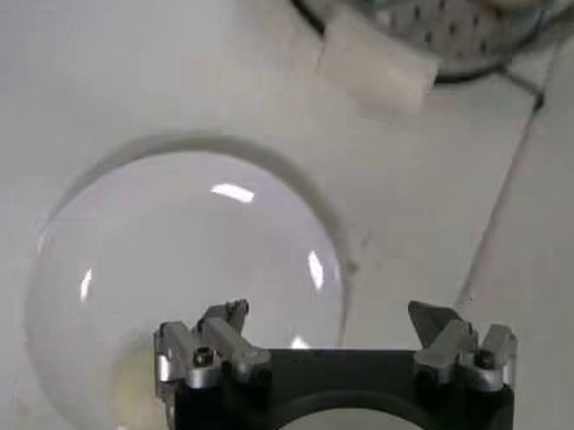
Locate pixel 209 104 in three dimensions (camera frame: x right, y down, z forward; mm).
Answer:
(-81, -117, 456)

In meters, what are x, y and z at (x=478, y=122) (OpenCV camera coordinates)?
(0.237, -0.114, 0.516)

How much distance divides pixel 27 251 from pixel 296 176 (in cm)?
27.7

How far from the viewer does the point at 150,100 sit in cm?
44.5

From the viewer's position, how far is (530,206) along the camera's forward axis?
1.750 feet

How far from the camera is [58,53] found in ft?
1.402

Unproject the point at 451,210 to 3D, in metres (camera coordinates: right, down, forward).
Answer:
(0.201, -0.005, 0.513)

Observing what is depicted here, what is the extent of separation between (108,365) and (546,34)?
19.36 inches

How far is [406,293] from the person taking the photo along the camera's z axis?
1.656 feet

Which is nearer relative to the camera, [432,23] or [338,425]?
[338,425]

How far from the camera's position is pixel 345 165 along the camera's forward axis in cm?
48.6

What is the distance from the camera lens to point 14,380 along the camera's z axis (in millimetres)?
428

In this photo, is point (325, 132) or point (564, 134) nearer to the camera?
point (325, 132)

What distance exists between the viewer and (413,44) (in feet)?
0.922

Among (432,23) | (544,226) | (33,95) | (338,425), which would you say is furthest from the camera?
(544,226)

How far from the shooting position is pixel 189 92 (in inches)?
17.81

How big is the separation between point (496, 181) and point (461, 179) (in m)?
0.050

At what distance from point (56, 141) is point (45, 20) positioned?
0.385 feet

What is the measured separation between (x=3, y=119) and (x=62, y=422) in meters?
0.301

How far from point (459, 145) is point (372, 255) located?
173 mm

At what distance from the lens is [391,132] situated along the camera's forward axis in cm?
49.5

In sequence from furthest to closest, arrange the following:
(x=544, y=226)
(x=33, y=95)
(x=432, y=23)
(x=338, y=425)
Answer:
(x=544, y=226) → (x=33, y=95) → (x=432, y=23) → (x=338, y=425)

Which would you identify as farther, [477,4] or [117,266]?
[117,266]
